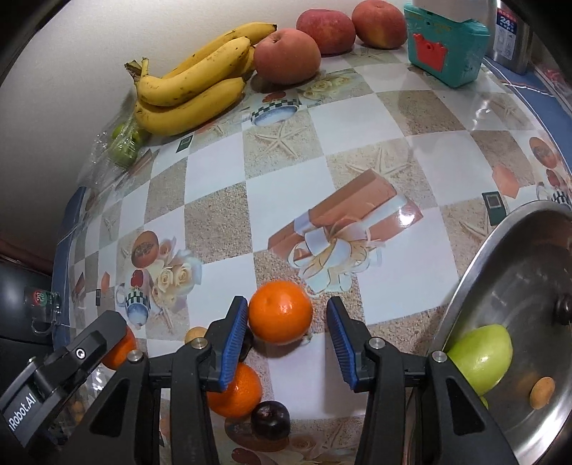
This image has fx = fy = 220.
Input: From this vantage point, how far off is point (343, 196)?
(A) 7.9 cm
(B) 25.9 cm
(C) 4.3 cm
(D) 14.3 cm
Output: D
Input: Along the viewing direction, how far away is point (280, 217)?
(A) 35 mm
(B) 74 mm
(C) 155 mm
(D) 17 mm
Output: C
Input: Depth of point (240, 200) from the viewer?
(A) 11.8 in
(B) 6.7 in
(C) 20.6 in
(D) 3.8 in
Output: B
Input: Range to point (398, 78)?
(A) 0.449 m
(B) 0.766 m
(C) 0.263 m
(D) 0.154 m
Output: D
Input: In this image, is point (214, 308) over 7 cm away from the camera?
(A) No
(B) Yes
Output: B
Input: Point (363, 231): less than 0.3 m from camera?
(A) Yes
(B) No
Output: A
